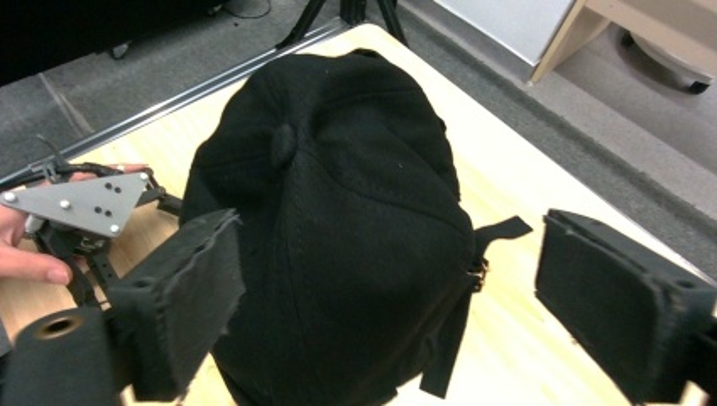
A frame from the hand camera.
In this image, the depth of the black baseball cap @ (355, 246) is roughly 138 mm.
